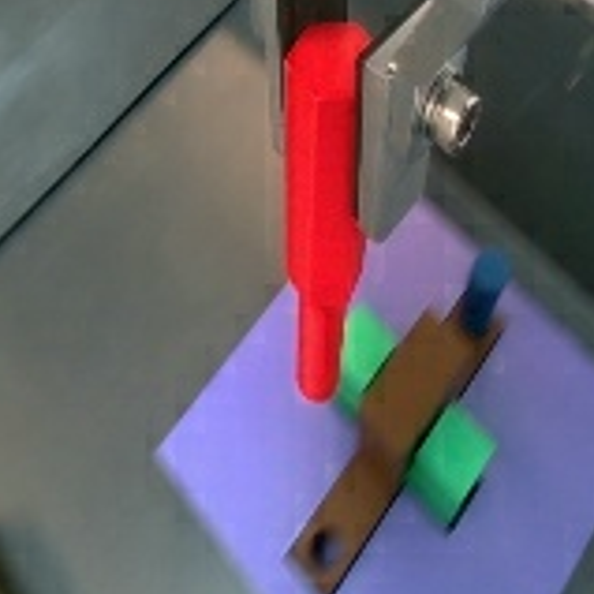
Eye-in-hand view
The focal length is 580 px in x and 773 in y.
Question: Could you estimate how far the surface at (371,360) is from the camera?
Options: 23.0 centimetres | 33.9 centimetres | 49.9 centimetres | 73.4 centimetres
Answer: 33.9 centimetres

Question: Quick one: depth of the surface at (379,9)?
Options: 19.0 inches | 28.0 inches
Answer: 19.0 inches

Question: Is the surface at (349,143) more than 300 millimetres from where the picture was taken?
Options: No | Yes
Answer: No

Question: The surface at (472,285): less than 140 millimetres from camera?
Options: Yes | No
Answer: No

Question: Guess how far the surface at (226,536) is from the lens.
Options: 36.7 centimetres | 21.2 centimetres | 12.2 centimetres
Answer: 36.7 centimetres

